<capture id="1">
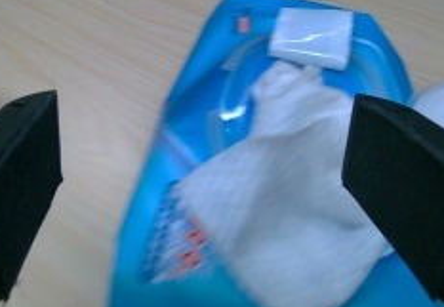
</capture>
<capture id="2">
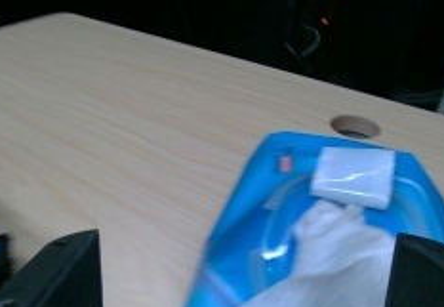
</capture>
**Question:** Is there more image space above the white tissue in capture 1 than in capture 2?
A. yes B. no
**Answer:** B

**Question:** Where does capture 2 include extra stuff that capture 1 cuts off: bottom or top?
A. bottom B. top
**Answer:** B

